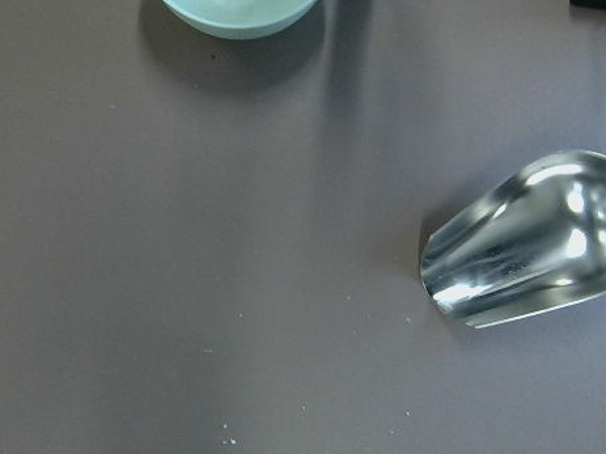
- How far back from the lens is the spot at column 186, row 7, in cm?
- 42.5cm.
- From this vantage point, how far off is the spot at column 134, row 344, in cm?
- 40.8cm.
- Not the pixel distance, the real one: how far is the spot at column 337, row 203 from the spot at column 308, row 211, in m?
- 0.021m.
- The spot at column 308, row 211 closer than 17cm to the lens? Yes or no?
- No.
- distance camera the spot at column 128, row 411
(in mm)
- 401mm.
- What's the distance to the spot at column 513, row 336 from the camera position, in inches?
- 16.6in.
